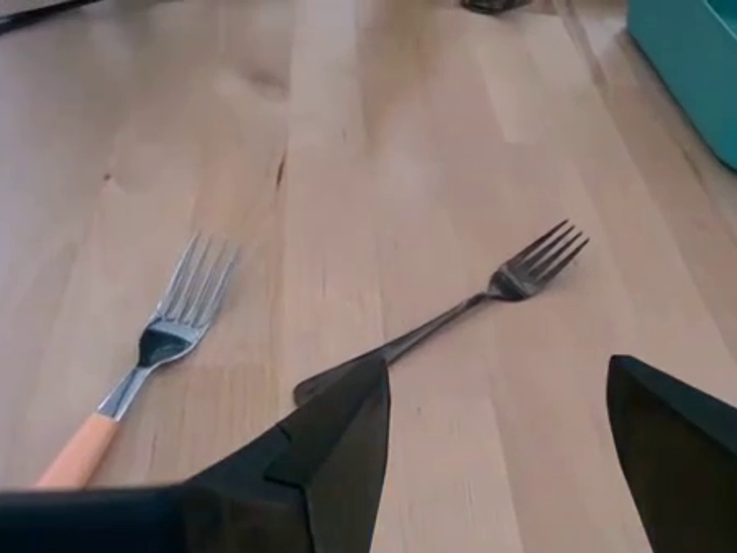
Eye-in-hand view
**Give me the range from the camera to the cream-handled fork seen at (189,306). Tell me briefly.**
The cream-handled fork seen at (189,306) sits 24.6cm from the camera.

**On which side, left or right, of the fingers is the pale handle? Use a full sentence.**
Aligning the TCP with the pale handle requires a shift to the left.

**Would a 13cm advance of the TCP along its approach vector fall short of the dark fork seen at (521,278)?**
yep

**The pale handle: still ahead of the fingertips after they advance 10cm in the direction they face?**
nope

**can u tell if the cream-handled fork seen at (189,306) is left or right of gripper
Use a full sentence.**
Measured against the claw, the cream-handled fork seen at (189,306) lies left.

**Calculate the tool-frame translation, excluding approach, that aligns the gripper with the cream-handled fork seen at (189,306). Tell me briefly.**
Go 12.8cm to the left and 3.5cm down.

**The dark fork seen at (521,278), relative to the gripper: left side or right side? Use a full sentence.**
With respect to the fingers, the dark fork seen at (521,278) is located on the right.

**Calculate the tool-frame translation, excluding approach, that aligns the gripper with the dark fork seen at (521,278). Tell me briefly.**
Move the gripper 3.0cm to the right and 3.8cm down.

